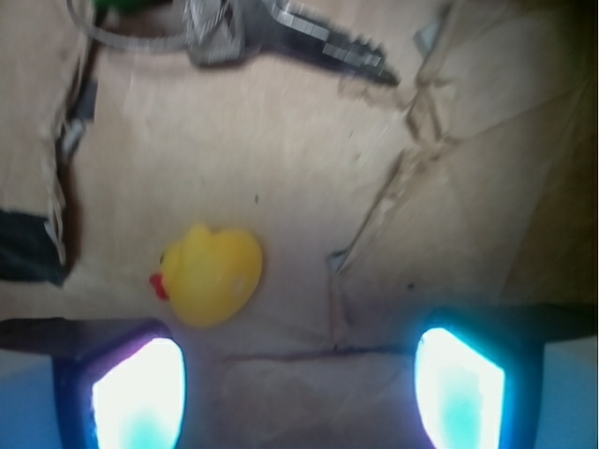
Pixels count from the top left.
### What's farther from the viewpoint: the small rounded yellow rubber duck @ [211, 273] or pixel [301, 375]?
pixel [301, 375]

